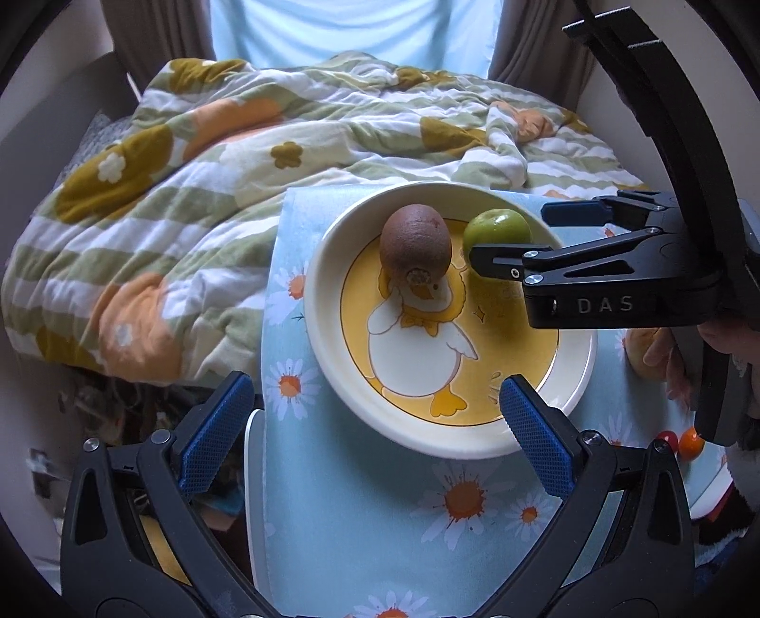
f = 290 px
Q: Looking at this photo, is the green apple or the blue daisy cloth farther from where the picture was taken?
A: That would be the green apple.
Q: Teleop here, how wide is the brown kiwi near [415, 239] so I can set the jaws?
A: My estimate is 4.7 centimeters.
